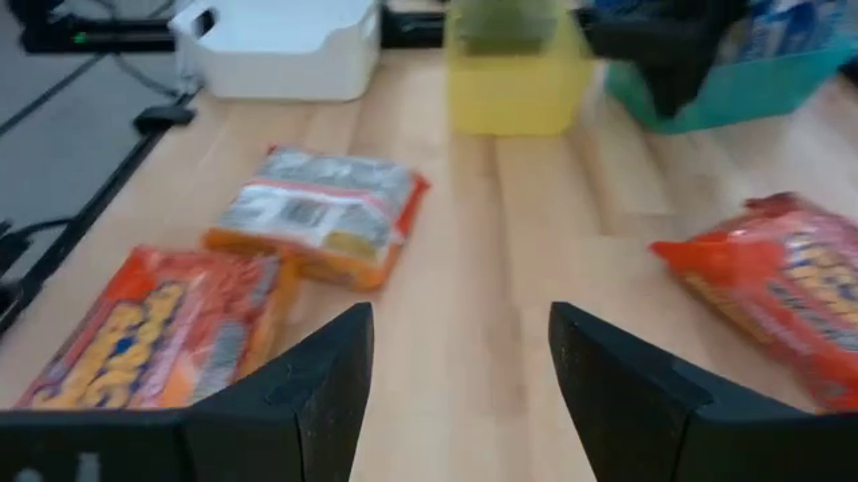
What's nearer the fingertips, the teal bin @ 755,89 or the orange-red packet @ 174,335? orange-red packet
Within 5 cm, is the end effector aimed at the translucent yellow plastic bin @ 514,93? (yes/no) no
How deep is the translucent yellow plastic bin @ 514,93 relative to the fingertips, in the gripper's pointing direction (centimetres)? Number only. 31
